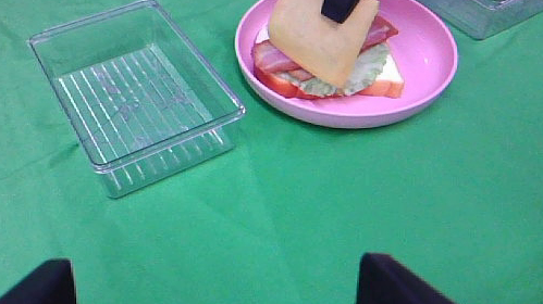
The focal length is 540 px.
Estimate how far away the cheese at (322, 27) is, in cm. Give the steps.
Physical size ≈ 8.6 cm
Edge pixels: (274, 6), (361, 45)
Size in pixels = √((361 - 274)² + (45 - 6)²) = 95 px
Depth = focal length × physical size / size in pixels = 540 × 8.6 / 95 = 48.9 cm
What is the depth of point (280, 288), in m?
0.388
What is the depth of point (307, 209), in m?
0.432
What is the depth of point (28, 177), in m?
0.461
